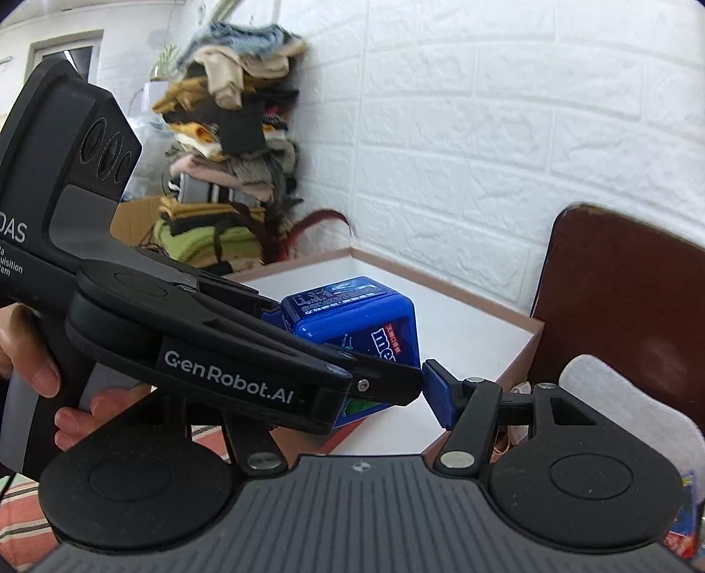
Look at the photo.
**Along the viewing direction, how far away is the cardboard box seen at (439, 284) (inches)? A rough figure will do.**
I'd estimate 16 inches.

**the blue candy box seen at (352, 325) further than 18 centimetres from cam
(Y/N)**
N

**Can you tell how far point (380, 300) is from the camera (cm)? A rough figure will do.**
13 centimetres or so.

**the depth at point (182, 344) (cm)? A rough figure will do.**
Estimated at 7 centimetres.

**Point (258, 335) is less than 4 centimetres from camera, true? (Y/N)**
N

